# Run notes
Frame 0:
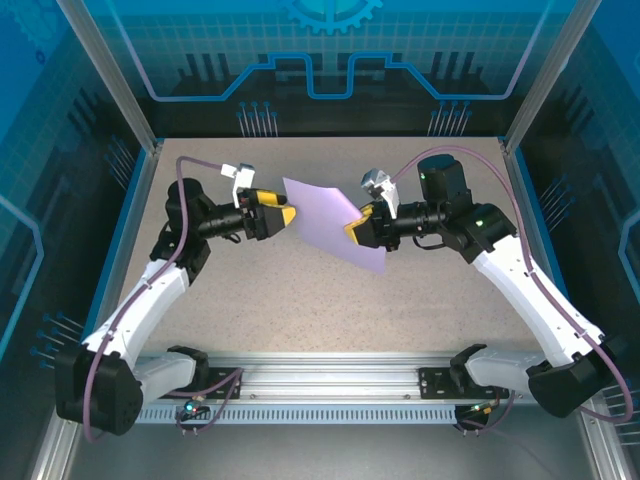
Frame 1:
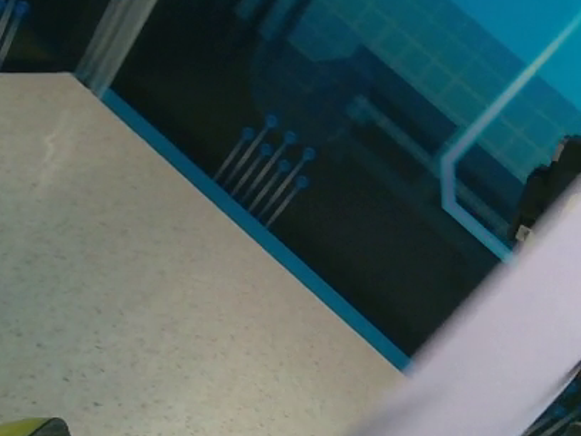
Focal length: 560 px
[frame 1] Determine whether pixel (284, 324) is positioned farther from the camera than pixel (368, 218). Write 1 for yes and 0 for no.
0

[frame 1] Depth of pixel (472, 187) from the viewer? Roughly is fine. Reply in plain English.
Maybe 75 centimetres.

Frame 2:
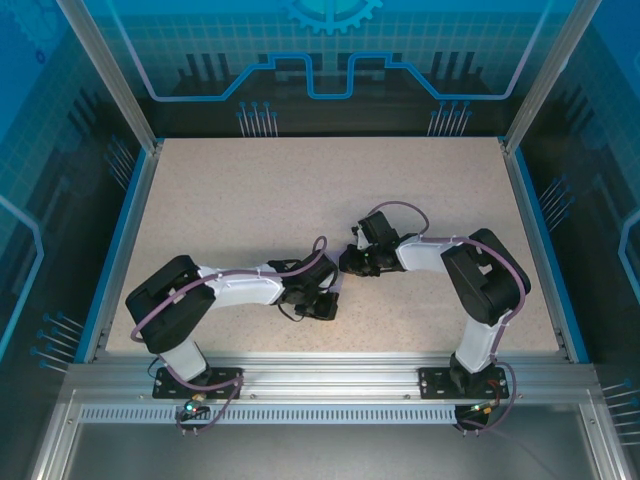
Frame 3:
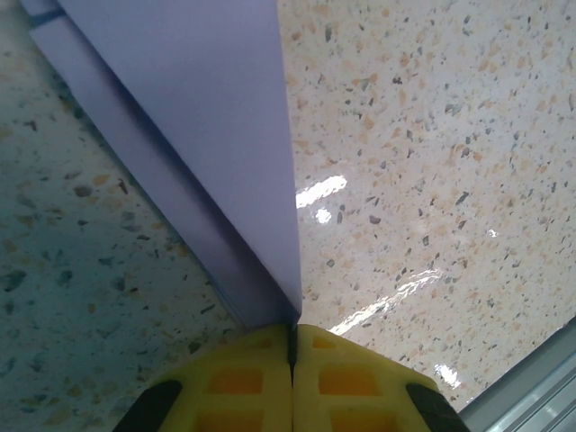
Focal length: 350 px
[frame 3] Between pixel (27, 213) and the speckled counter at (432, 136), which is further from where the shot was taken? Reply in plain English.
It would be the speckled counter at (432, 136).

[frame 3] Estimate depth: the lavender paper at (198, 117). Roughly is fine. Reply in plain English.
I'd say 7 centimetres.

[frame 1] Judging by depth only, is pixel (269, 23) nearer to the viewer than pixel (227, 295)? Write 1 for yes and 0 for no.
0

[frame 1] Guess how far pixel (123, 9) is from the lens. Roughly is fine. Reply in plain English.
84 centimetres from the camera.

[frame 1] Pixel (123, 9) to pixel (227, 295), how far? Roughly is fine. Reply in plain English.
Close to 47 centimetres.

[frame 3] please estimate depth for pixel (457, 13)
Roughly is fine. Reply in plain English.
I'd say 9 centimetres.

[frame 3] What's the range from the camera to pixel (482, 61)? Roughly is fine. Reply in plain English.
That's 10 centimetres.

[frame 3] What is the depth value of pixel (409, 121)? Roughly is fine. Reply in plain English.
It's 9 centimetres away.

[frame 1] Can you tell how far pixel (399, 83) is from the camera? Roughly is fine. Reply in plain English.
About 76 centimetres from the camera.

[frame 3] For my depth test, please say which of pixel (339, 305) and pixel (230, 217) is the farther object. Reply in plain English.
Pixel (339, 305) is further away.

